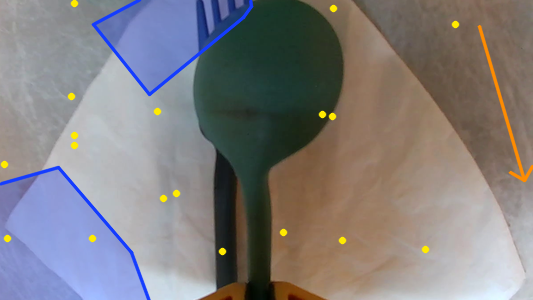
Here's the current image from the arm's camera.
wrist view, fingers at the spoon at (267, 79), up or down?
up
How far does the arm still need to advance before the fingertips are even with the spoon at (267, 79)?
0.016 m
